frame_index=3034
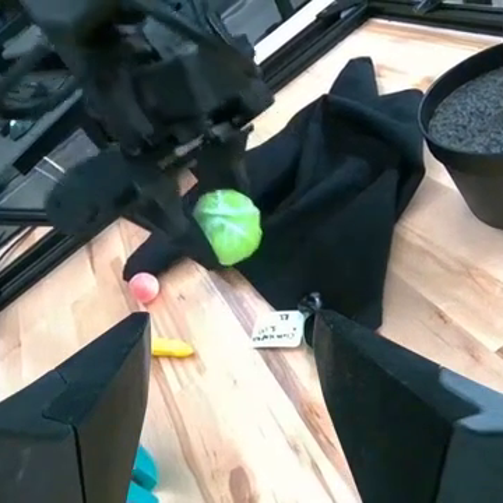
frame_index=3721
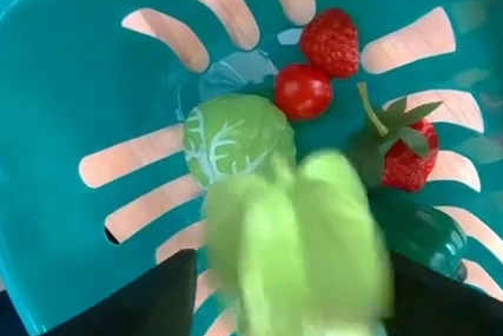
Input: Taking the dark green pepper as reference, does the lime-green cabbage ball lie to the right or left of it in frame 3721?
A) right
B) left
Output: B
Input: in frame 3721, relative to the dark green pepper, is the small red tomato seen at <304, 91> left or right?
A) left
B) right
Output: A
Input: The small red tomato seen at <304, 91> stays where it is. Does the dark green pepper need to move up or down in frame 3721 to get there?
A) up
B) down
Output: A
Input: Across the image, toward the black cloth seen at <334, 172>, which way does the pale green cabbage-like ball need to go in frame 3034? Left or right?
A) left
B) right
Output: B
